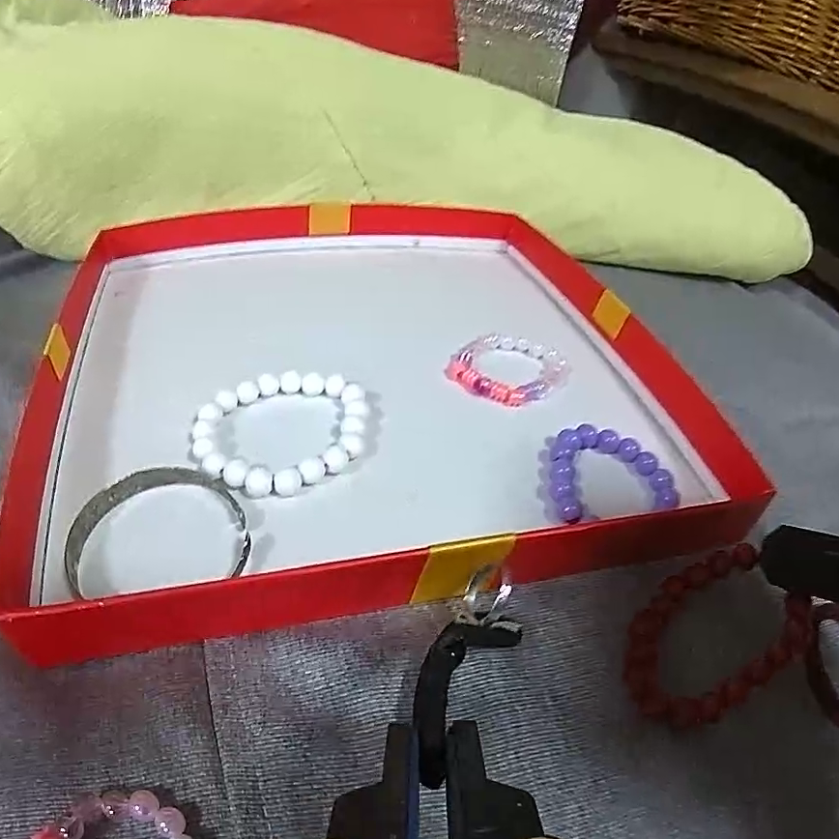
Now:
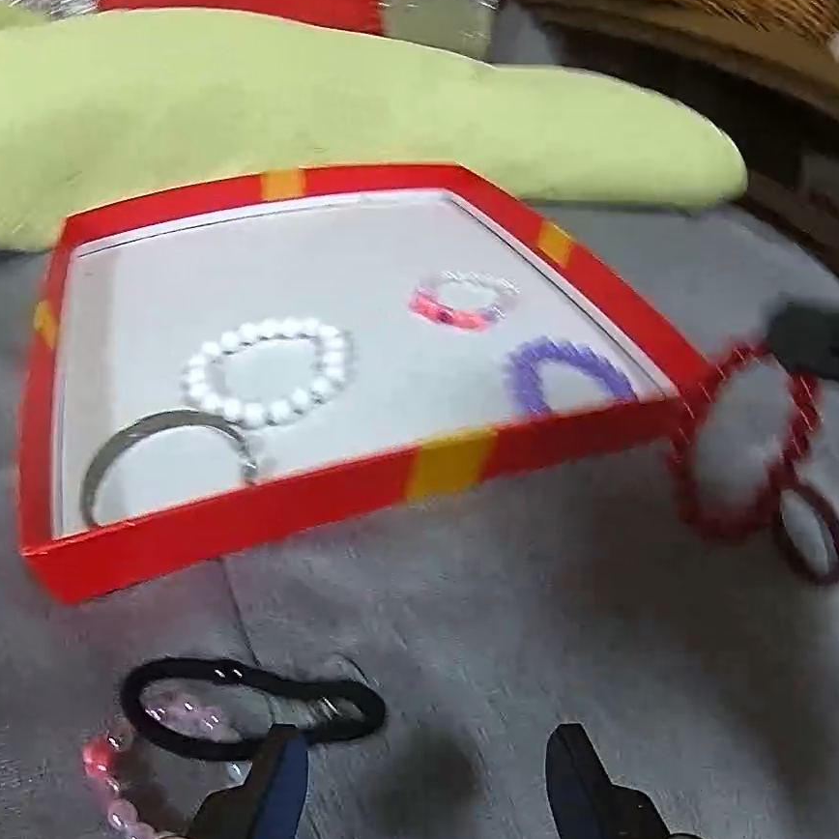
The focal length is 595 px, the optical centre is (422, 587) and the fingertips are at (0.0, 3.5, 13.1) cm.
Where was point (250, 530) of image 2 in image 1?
[236, 619]
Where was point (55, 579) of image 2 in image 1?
[25, 644]
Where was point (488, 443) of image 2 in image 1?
[506, 548]
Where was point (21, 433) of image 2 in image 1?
[10, 474]
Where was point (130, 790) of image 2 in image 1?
out of view
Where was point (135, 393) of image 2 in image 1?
[141, 436]
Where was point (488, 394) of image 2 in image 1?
[519, 484]
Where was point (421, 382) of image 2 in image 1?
[447, 462]
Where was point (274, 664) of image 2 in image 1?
[241, 776]
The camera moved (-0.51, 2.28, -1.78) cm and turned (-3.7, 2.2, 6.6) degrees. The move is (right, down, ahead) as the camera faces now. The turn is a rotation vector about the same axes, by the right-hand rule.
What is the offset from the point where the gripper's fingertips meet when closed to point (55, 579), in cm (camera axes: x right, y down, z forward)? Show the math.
Same point in image 1: (25, 644)
Lens distortion: too large to triangulate
Estimated depth ≈ 15.4 cm
Right of the camera ≈ -11.0 cm
Down from the camera ≈ -0.2 cm
From the fingertips = (right, down, depth) − fingertips = (-11.0, -0.2, 15.4) − (0.0, 3.5, 13.1) = (-11.0, -3.7, 2.3) cm
Between the fingers? no
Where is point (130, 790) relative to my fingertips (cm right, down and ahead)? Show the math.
Same point in image 1: out of view, so can't triangulate
Estimated depth ≈ 13.7 cm
Right of the camera ≈ -7.7 cm
Down from the camera ≈ 5.3 cm
From the fingertips = (right, down, depth) − fingertips = (-7.7, 5.3, 13.7) − (0.0, 3.5, 13.1) = (-7.7, 1.8, 0.6) cm
Between the fingers? no
